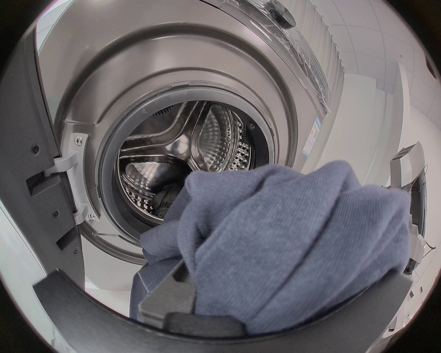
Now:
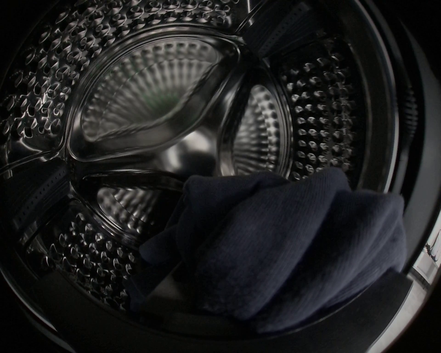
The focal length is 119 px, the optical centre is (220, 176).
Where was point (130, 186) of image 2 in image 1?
[147, 161]
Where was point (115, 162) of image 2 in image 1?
[140, 151]
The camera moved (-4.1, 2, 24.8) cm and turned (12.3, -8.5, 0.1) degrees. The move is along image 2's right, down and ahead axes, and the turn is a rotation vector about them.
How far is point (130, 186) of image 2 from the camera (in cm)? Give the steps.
Match in image 1: (147, 161)
Lens distortion: too large to triangulate
Depth ~ 18.2 cm
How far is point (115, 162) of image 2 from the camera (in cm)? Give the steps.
Match in image 1: (140, 151)
Lens distortion: too large to triangulate
Depth ~ 16.4 cm
